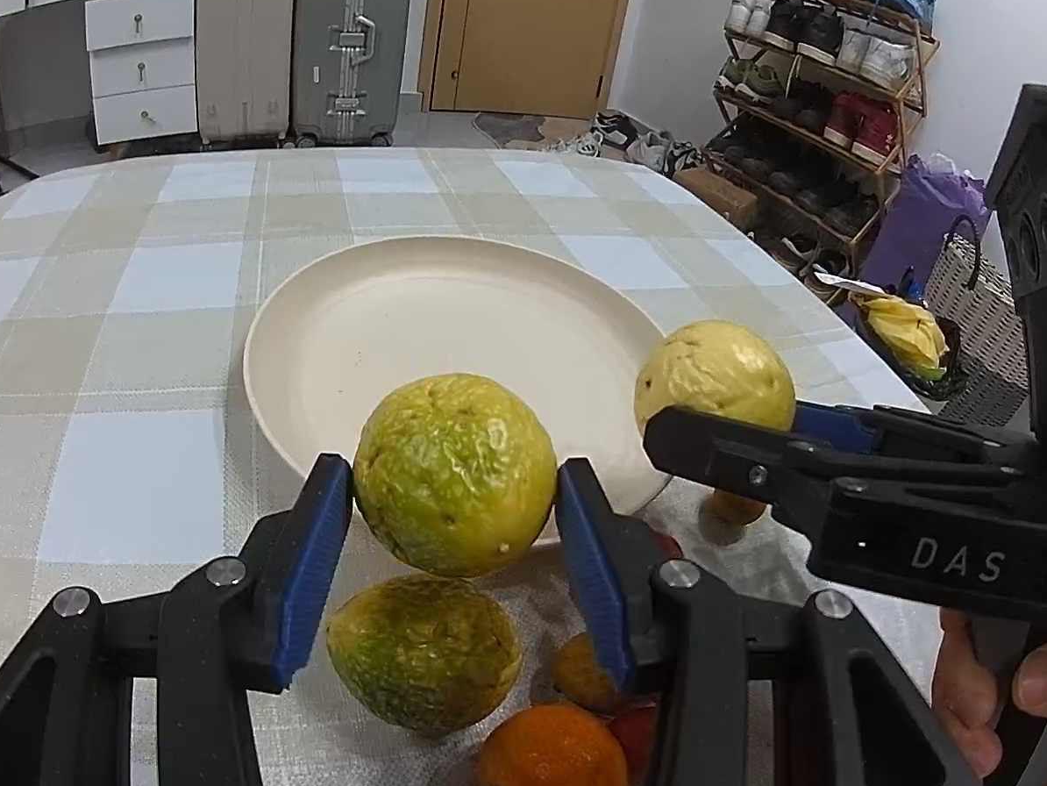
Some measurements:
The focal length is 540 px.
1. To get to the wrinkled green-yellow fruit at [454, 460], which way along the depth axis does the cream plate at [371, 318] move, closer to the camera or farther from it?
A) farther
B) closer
B)
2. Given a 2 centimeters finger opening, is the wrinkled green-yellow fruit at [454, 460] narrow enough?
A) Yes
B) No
B)
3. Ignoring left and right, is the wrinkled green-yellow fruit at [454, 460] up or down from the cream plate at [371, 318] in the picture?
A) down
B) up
A)
